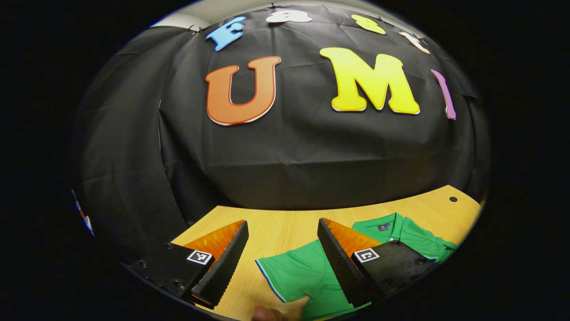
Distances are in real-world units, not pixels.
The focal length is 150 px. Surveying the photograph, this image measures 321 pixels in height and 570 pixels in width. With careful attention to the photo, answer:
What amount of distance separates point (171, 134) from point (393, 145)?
2.576ft

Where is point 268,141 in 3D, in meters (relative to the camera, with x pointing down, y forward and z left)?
(-0.069, 0.411, 0.044)

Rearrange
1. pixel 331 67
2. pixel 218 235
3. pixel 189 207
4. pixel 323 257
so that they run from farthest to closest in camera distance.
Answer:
pixel 189 207, pixel 331 67, pixel 323 257, pixel 218 235

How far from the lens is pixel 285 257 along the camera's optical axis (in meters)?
0.228

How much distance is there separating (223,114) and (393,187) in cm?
63.1

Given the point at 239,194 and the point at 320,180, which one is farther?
the point at 239,194

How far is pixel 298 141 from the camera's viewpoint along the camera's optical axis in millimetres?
397

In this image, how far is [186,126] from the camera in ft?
1.374

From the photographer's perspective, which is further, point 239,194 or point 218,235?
point 239,194

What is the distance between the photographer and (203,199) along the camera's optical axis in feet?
1.604

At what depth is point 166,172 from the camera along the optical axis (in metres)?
0.443

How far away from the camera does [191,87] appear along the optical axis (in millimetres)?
406

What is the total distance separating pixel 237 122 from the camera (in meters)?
0.413

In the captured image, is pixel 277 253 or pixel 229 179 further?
pixel 229 179

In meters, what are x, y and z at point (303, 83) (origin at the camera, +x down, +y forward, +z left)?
(-0.280, 0.376, -0.063)

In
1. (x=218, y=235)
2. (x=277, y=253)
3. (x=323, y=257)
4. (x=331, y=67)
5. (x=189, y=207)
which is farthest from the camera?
(x=189, y=207)

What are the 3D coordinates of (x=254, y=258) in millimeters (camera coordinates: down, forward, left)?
(226, 230, 60)

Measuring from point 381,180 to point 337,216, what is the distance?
19.2 cm

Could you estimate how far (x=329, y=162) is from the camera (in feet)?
1.265

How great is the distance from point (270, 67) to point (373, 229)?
628 millimetres

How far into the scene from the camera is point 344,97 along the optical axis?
1.161ft

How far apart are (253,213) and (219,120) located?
363 millimetres

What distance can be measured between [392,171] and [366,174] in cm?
9.9
